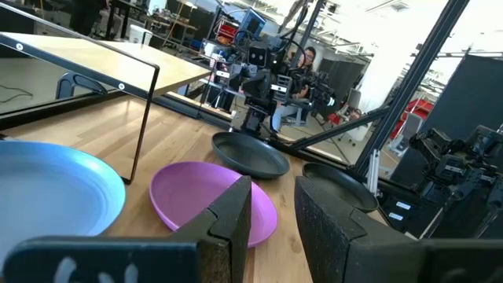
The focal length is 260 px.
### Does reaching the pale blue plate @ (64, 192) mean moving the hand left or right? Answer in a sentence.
Compared with the jaws, the pale blue plate @ (64, 192) is off to the left.

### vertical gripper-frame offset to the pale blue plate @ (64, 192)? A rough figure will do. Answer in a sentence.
In the tool frame, the pale blue plate @ (64, 192)'s up/down displacement from the approach line is 4 inches down.

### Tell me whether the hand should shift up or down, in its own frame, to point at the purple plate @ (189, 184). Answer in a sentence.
In gripper coordinates, pointing straight at the purple plate @ (189, 184) requires the gripper to move down.

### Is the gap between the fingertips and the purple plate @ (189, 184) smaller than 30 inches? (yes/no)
Yes

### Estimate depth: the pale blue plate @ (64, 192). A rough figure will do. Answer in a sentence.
The pale blue plate @ (64, 192) is at a depth of 12 inches.

